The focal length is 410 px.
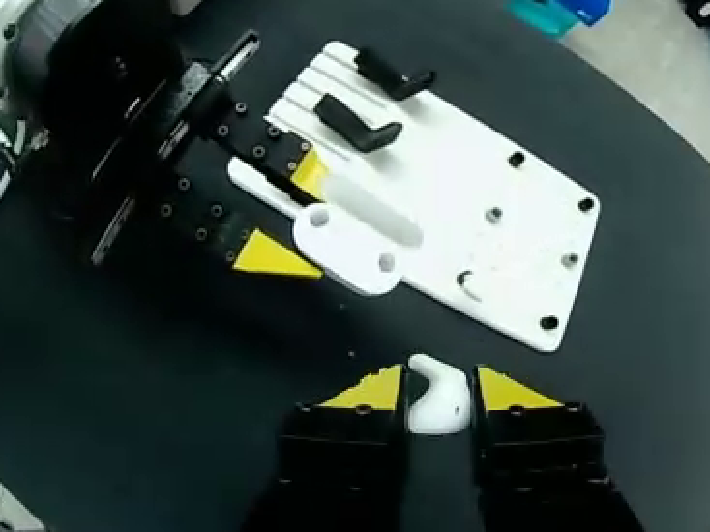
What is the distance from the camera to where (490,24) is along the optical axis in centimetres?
37.6

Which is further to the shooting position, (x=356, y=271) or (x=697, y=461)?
(x=697, y=461)

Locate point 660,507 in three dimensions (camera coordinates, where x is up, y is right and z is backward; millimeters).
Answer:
(-278, 299, -288)

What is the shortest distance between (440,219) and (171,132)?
0.212 meters

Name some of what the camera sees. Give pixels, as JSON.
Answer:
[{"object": "small white earbud", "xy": [434, 399]}]

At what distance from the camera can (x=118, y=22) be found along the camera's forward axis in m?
0.107

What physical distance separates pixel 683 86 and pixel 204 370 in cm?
244.2

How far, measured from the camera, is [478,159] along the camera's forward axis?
1.070 feet

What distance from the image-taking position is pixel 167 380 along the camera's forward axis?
271 mm

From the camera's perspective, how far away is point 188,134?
178 millimetres

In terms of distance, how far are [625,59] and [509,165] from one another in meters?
1.840

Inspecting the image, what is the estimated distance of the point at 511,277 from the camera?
0.309 meters

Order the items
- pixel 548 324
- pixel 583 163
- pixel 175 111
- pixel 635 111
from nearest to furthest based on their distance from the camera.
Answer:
pixel 175 111
pixel 548 324
pixel 583 163
pixel 635 111

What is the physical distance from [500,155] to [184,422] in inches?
13.23

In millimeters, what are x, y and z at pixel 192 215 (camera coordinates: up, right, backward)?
(20, -72, -170)

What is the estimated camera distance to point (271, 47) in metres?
0.333

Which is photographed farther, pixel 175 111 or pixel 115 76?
pixel 175 111

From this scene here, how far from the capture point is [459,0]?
1.241 feet
